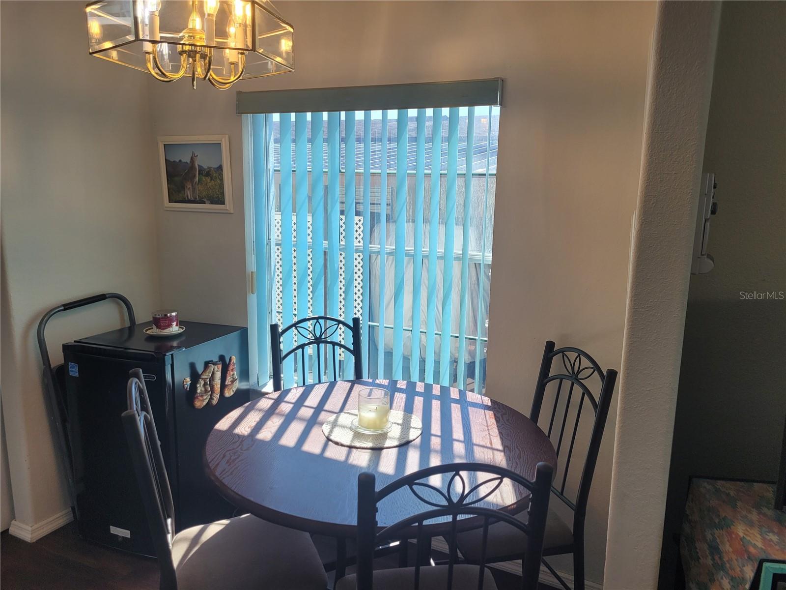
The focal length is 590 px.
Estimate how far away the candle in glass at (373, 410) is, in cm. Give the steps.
Edges: (373, 387), (373, 433)
Actual size ~ 14.7 cm
Size in pixels = 433 - 387 = 46 px
Depth = focal length * actual size / size in pixels = 590 * 14.7 / 46 = 188.5 cm
